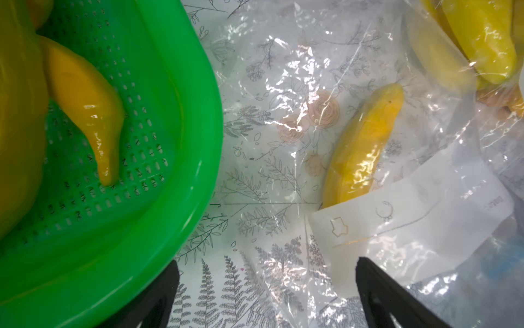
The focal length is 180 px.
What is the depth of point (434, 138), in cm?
20.7
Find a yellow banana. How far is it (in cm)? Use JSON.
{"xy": [363, 140], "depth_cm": 15.6}
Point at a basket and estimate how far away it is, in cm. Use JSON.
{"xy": [95, 239], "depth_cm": 13.3}
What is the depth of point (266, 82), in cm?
18.4
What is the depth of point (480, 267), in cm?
18.7
